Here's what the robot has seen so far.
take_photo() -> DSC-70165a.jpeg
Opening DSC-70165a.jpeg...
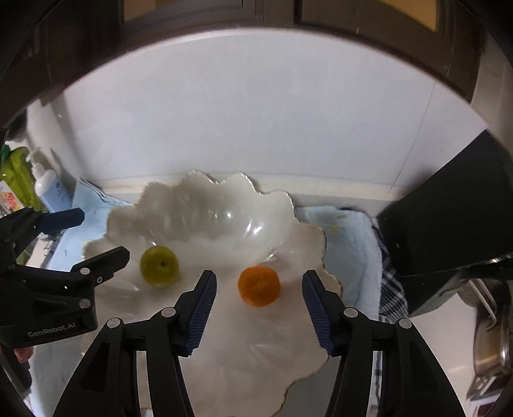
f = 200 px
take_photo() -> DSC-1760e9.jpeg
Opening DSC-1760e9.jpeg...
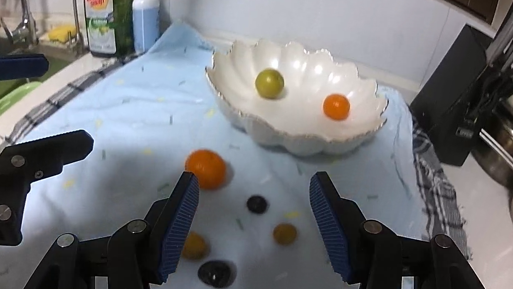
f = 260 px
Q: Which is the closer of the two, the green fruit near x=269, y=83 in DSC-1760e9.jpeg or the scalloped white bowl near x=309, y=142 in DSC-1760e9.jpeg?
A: scalloped white bowl
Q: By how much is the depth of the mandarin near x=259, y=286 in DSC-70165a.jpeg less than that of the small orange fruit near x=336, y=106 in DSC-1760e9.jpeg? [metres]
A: 0.206
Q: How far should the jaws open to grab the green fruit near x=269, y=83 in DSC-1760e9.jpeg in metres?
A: 0.048
